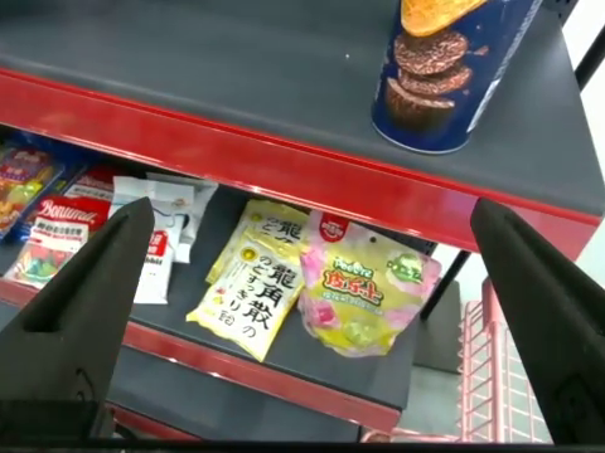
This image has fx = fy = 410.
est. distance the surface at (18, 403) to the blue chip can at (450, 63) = 23.0 centimetres
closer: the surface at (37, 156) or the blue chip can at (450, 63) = the blue chip can at (450, 63)
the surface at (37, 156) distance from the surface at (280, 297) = 55.2 centimetres
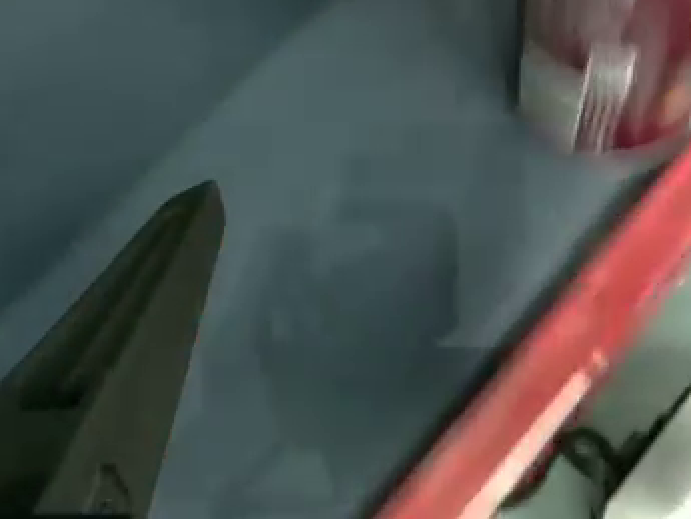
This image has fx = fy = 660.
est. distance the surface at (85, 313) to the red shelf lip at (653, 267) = 19.3 centimetres
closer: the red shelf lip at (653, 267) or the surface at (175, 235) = the surface at (175, 235)
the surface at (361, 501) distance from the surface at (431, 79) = 15.3 centimetres
